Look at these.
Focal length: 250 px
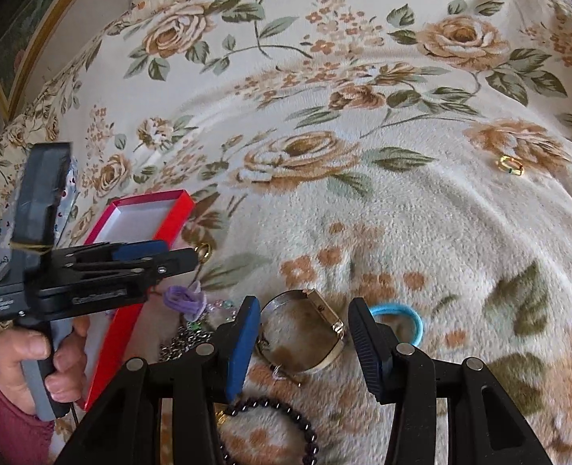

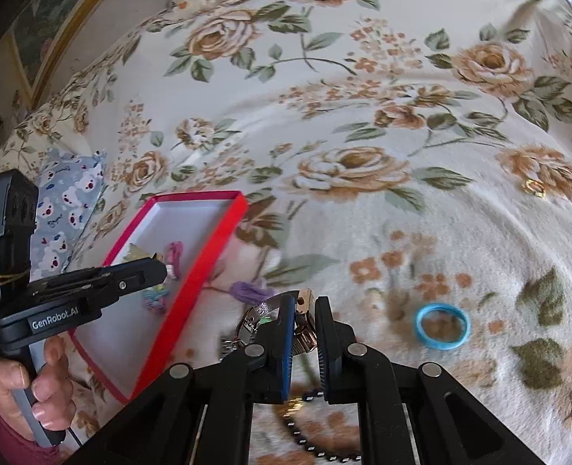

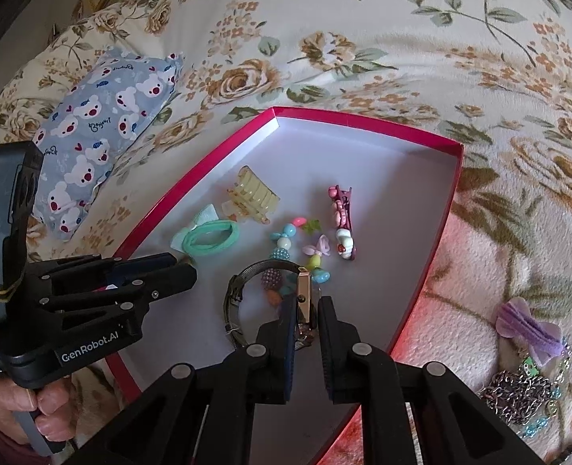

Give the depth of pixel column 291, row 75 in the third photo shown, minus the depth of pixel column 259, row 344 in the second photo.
29.8 centimeters.

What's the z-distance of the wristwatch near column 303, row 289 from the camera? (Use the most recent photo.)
Roughly 12.1 centimeters.

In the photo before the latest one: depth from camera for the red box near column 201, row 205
Roughly 35.9 centimeters.

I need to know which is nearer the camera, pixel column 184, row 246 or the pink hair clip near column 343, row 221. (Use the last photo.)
The pink hair clip near column 343, row 221.

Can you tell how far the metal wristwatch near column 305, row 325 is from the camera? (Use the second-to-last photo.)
Roughly 11.0 centimeters.

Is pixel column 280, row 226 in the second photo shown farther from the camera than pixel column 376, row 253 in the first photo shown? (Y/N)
Y.

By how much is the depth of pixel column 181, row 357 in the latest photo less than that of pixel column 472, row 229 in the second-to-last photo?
3.2 centimeters.

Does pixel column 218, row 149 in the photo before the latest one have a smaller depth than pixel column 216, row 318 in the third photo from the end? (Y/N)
N.

